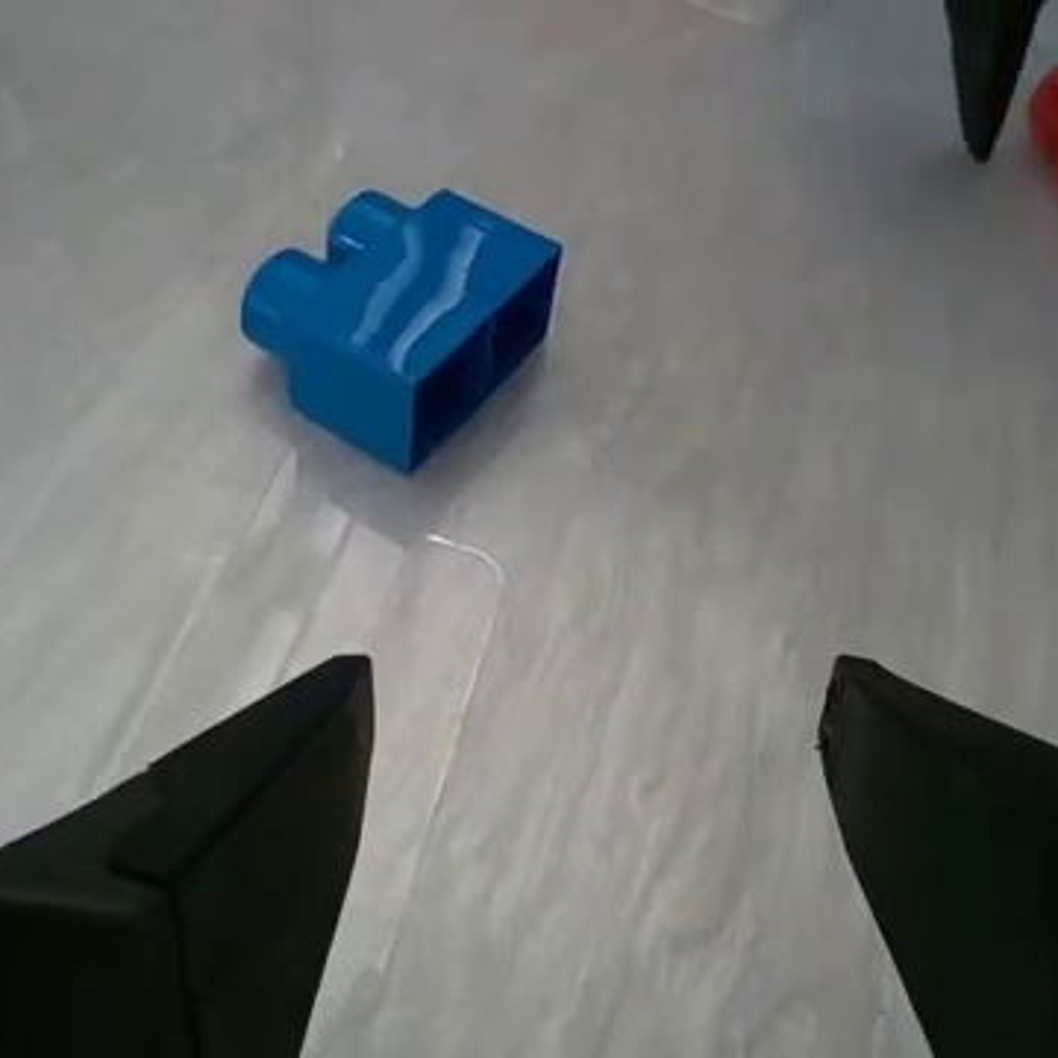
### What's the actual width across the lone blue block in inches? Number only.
2.7

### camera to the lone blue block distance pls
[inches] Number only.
8.4

